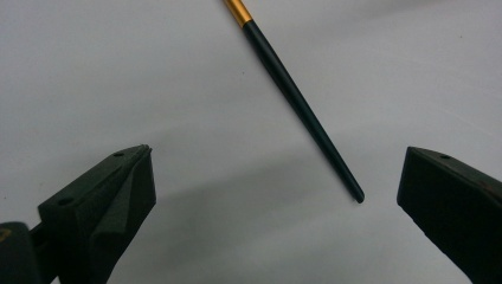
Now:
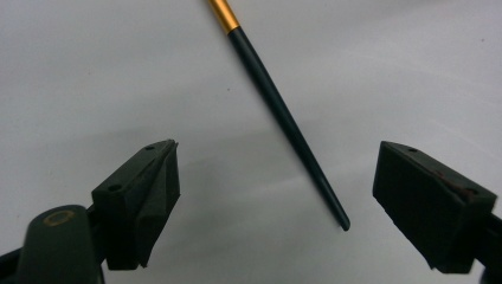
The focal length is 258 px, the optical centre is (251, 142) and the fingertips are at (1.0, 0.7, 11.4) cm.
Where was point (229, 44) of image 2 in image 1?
[243, 36]
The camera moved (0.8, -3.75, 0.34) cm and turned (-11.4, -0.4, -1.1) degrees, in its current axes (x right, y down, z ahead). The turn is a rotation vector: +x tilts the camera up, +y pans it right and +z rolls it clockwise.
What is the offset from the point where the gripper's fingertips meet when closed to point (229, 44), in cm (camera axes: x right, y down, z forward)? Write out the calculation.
Same point in image 1: (243, 36)
Lens distortion: small
Without the rotation = (243, 36) rotated by (11.4, 0.4, 1.1) degrees = (247, -30)
Disparity in y = -30 - 44 = -74 px
Pixels from centre = -30 - 142 = -172 px
Depth = (focal length * move down - pixels from centre * move ahead) / disparity = (258 * (-3.75) - (-172) * 0.34) / (-74) = (-967.5 - (-58.48)) / (-74) = -909.02 / (-74) = 12.3 cm
Right of the camera = (x - centre x) * depth / focal length = (229 - 251) * 12.3 / 258 = -1.0 cm
Down from the camera = (y - centre y) * depth / focal length = (44 - 142) * 12.3 / 258 = -4.7 cm
From the fingertips = (right, down, depth) - fingertips = (-1.0, -4.7, 12.3) - (1.0, 0.7, 11.4) = (-2.0, -5.4, 0.9) cm
Between the fingers? no
